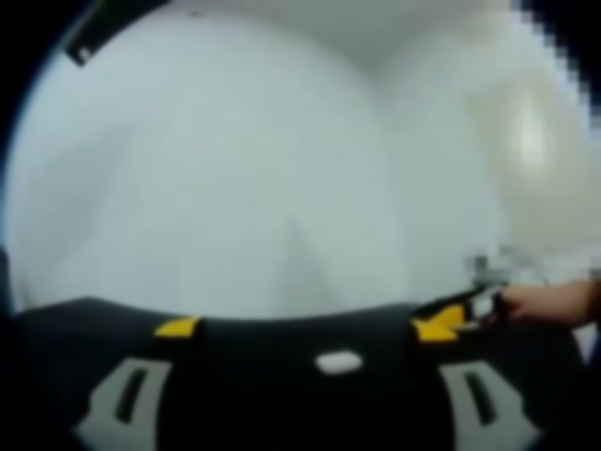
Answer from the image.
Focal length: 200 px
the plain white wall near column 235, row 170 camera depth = 21 inches.
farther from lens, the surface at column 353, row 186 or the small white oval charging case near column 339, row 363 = The surface at column 353, row 186.
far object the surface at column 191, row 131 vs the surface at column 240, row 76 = The surface at column 240, row 76.
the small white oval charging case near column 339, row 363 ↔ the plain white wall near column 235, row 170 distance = 21 inches.
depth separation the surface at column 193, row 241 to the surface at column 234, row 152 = 3 inches.
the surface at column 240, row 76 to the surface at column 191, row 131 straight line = 13 inches.
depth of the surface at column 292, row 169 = 25 inches.
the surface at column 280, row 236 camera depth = 23 inches.
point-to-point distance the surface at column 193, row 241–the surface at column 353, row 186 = 24 inches.
